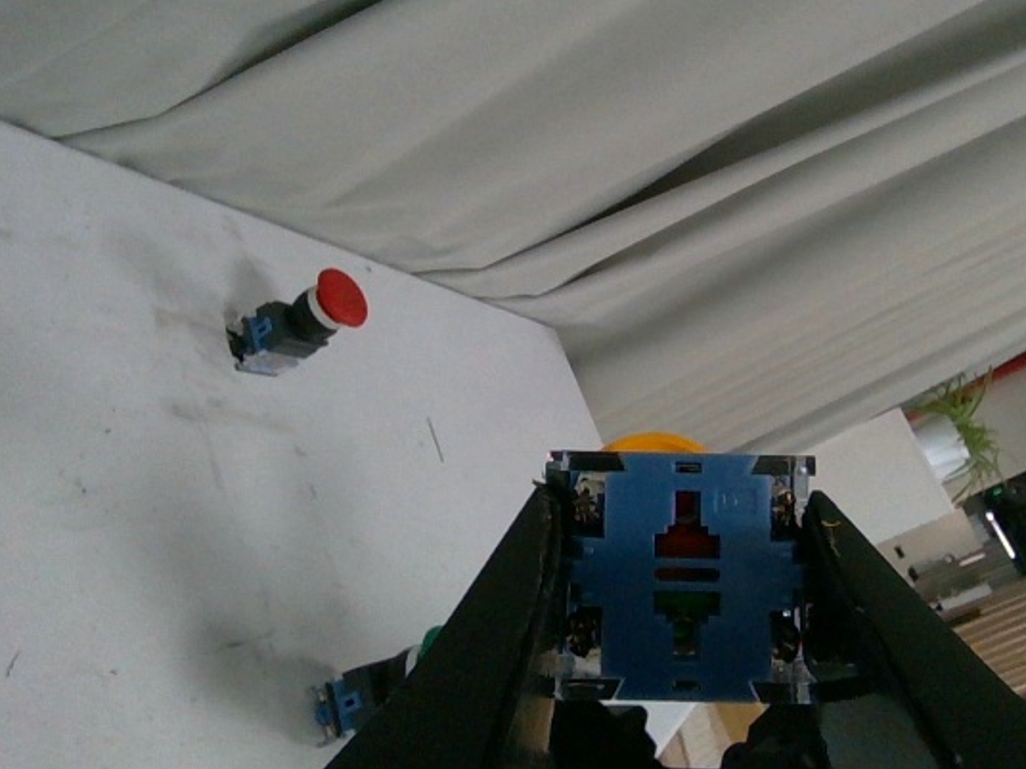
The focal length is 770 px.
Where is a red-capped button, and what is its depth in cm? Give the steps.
Location: (339, 297)
Edge pixels: (317, 275), (362, 320)
Span in pixels = sqrt((362 - 317)^2 + (320 - 275)^2) = 64 px
Physical span: about 3.5 cm
Distance = focal length * physical span / span in pixels = 770 * 3.5 / 64 = 42.1 cm
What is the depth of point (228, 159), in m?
0.442
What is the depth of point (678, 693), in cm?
8.8
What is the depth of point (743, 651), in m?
0.088
